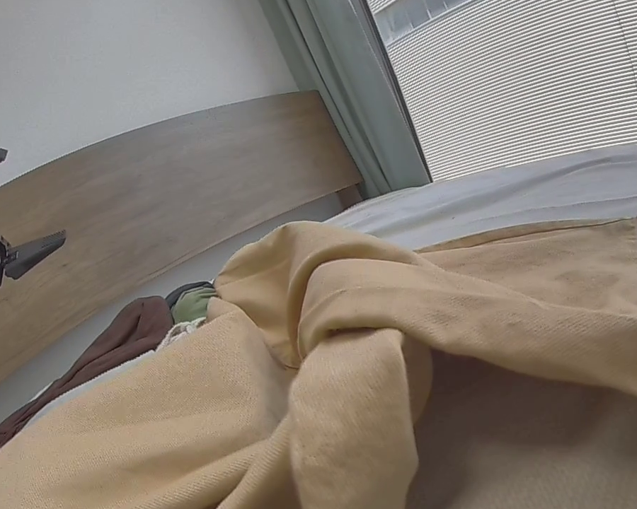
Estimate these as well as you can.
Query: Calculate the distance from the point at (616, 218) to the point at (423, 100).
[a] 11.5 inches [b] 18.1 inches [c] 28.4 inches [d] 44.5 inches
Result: [d] 44.5 inches
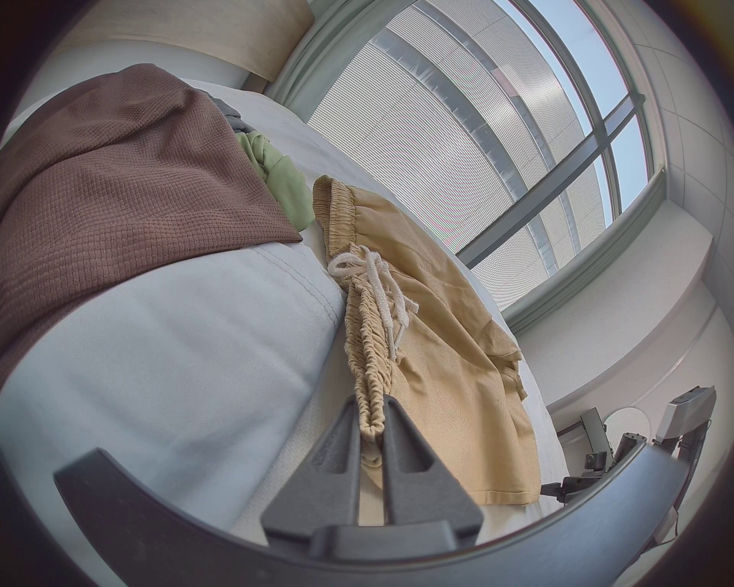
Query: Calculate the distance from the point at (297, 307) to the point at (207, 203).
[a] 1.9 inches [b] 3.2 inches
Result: [b] 3.2 inches
